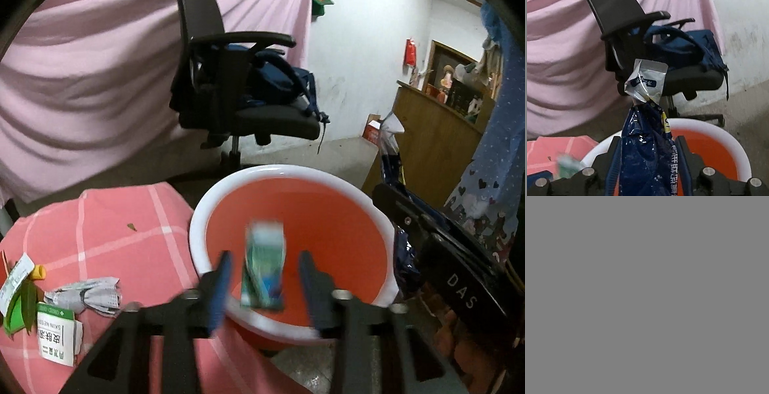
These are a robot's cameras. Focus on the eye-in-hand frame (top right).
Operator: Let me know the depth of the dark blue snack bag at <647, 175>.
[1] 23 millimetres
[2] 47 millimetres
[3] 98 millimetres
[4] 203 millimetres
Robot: 3
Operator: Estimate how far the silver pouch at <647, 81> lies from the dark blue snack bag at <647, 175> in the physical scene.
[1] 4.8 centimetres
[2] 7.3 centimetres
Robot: 2
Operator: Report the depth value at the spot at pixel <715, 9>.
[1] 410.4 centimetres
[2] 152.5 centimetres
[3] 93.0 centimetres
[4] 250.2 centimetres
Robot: 3
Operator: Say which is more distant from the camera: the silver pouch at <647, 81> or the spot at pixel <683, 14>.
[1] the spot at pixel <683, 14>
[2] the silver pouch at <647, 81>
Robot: 1
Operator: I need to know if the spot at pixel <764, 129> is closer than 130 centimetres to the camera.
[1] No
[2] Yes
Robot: 2
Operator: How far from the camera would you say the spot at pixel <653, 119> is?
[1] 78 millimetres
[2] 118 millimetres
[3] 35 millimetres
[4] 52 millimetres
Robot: 2
